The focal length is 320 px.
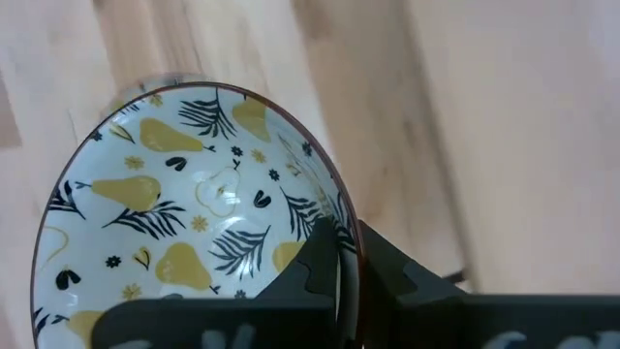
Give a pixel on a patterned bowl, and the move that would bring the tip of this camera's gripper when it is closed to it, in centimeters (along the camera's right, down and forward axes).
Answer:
(194,208), offset (-6.3, -0.4, 3.3)

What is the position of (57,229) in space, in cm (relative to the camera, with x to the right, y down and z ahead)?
(-10.5, 2.2, 12.9)

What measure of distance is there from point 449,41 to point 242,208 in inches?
5.21

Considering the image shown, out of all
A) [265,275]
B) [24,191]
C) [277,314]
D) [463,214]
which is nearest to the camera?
[277,314]

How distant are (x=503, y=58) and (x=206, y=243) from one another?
175mm

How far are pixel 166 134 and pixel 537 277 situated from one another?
19.8 cm

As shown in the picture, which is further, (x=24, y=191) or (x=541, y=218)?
(x=24, y=191)

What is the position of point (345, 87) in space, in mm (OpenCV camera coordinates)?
(34, -86, 305)

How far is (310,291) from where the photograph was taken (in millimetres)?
60

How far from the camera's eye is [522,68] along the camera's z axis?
166mm

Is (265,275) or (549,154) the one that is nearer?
(265,275)

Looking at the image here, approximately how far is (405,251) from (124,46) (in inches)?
12.79

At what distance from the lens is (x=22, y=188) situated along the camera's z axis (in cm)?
26.7

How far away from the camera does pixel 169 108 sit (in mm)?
135

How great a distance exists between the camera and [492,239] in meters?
0.158

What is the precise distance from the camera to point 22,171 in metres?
0.267

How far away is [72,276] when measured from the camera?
0.128 m

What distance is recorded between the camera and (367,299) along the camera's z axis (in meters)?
0.075
